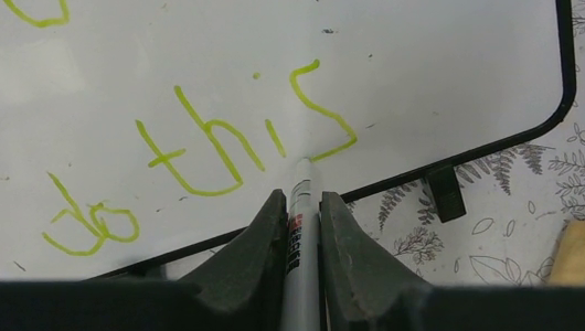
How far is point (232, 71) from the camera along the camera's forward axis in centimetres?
18.6

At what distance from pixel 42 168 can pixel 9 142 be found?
17mm

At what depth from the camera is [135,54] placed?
0.592 ft

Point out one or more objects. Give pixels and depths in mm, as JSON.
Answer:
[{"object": "grey marker", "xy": [300, 251], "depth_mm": 114}]

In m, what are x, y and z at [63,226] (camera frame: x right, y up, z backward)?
(-0.107, -0.029, -0.228)

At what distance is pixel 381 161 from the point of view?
0.700 feet

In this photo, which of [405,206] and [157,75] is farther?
[405,206]

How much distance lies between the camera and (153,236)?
233 millimetres

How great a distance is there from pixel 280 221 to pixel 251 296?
1.91 inches

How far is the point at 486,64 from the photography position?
0.187 m

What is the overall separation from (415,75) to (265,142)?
0.224 ft

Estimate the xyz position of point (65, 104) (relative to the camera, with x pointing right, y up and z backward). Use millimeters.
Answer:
(-90, 25, -192)

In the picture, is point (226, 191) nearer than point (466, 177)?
Yes

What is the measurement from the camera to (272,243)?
0.336ft

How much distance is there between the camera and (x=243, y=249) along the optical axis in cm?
9.9

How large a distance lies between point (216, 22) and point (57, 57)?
62 mm

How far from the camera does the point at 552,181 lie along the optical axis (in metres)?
0.237

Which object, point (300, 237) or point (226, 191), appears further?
point (226, 191)
